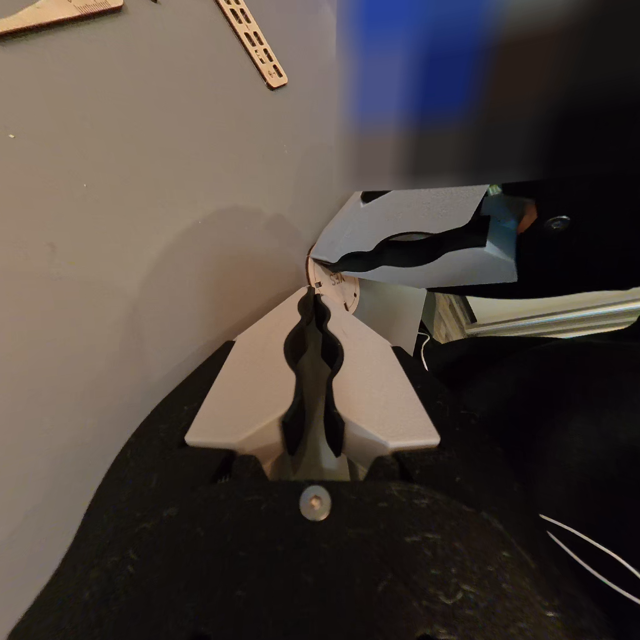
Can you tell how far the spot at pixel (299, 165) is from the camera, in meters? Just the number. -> 0.178
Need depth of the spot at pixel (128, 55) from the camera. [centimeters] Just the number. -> 10.8
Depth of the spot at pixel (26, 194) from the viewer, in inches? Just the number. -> 3.1
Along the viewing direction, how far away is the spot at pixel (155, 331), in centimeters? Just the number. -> 9.7
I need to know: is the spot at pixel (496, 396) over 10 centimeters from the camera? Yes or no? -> Yes
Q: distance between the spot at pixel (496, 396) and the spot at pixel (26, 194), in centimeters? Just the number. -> 29.8
